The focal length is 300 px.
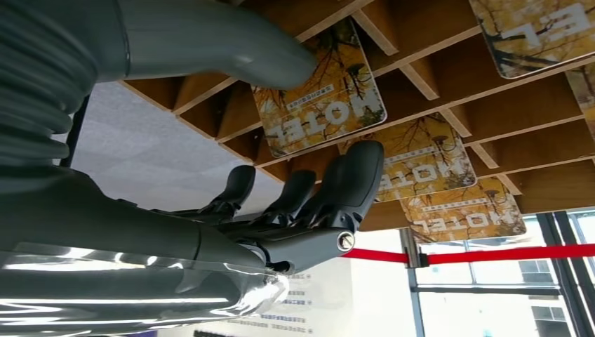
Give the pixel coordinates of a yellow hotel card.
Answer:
[323,97]

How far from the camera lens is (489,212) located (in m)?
0.151

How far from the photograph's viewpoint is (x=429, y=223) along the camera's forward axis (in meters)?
0.167

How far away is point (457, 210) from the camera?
15.8cm

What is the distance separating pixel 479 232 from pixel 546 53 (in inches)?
4.00

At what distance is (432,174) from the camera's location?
0.130 meters

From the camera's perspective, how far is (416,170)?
5.29 inches

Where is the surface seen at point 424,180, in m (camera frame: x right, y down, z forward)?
(0.056, 0.003, 0.133)

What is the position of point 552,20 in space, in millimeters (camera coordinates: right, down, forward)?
(68, -40, 79)

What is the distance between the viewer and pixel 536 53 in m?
0.081

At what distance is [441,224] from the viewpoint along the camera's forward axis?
0.537 feet

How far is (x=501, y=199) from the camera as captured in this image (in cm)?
14.7

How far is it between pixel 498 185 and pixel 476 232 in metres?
0.027
